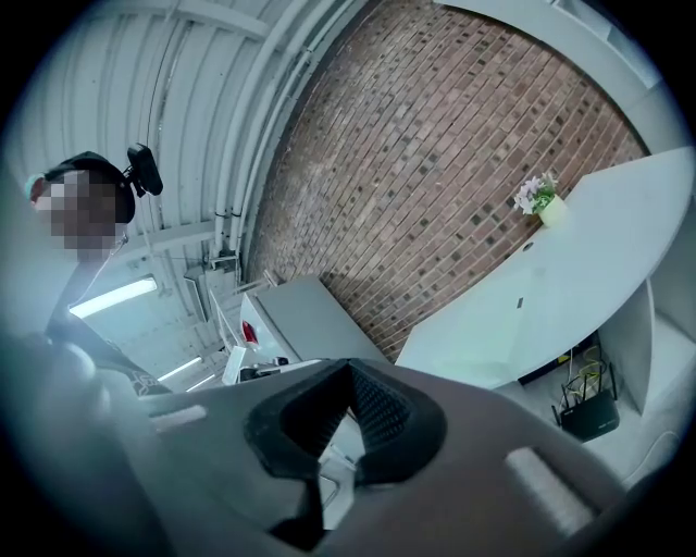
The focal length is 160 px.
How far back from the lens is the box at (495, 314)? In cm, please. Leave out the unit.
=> 40.9
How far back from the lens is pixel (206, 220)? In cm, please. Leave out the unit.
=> 151.6
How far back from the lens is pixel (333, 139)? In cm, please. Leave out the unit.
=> 90.0
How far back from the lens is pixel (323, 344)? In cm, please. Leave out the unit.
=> 92.7
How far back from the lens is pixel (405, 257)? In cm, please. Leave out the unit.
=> 90.1
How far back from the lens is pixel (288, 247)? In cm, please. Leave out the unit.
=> 146.1
